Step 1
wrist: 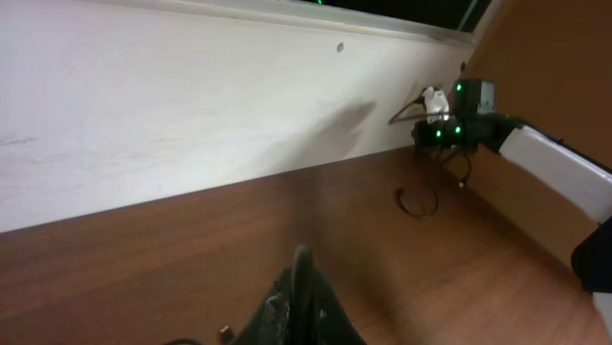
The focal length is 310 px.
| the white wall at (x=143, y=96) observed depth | 47.2 cm. |
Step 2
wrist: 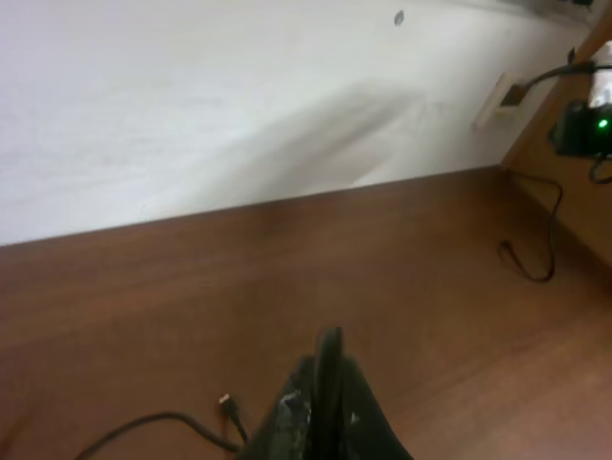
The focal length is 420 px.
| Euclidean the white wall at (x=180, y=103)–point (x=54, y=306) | 28.5 cm. |
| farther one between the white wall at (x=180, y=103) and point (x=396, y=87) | Point (x=396, y=87). |
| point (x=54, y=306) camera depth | 51.1 cm. |
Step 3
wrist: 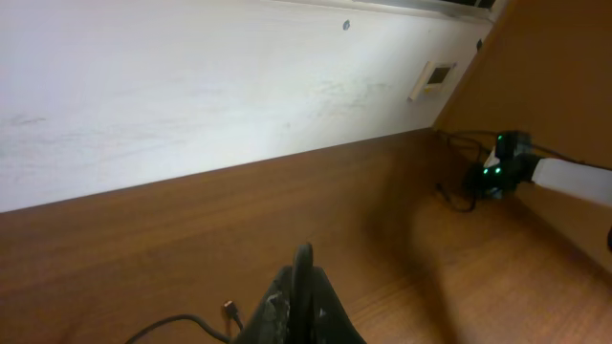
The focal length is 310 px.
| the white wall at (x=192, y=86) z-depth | 52.8 cm. |
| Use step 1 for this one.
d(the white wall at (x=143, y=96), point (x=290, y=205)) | 38.0 cm. |
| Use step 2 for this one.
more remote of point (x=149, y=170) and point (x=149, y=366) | Point (x=149, y=170). |
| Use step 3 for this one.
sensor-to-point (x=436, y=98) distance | 101.7 cm. |
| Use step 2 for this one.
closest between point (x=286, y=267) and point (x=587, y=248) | Point (x=286, y=267). |
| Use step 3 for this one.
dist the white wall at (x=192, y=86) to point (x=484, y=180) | 70.8 cm. |
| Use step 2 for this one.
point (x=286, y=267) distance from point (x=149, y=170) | 24.0 cm. |
